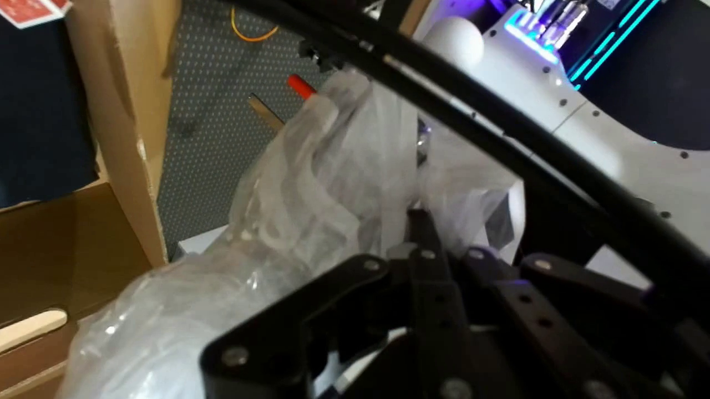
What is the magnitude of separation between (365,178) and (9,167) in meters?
0.507

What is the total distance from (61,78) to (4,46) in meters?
0.060

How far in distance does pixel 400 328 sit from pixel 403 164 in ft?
0.216

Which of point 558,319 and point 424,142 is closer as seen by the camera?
point 558,319

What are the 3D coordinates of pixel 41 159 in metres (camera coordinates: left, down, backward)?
(0.382, -0.049, -0.492)

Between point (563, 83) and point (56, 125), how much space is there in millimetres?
616

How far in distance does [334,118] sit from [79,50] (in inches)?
15.40

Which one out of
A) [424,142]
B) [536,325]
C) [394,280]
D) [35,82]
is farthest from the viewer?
[35,82]

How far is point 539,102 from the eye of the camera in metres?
0.526

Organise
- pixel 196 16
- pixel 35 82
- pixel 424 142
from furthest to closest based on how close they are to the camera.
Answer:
pixel 196 16
pixel 35 82
pixel 424 142

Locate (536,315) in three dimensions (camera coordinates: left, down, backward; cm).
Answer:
(-4.1, 2.6, -9.3)

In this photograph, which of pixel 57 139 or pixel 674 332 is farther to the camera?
pixel 57 139

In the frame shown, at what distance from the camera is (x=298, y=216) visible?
0.177 metres

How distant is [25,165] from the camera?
1.588 ft

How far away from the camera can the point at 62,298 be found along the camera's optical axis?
51.6 cm

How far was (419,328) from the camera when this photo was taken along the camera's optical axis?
0.288 feet

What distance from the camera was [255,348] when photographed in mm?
88

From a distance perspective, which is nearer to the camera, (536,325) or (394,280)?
(536,325)

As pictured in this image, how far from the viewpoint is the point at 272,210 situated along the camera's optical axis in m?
0.184

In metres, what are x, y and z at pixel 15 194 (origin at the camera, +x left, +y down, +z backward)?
(0.417, -0.007, -0.497)

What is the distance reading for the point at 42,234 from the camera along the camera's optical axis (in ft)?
1.882

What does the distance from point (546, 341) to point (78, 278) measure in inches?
24.57

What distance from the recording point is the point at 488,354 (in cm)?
8.8
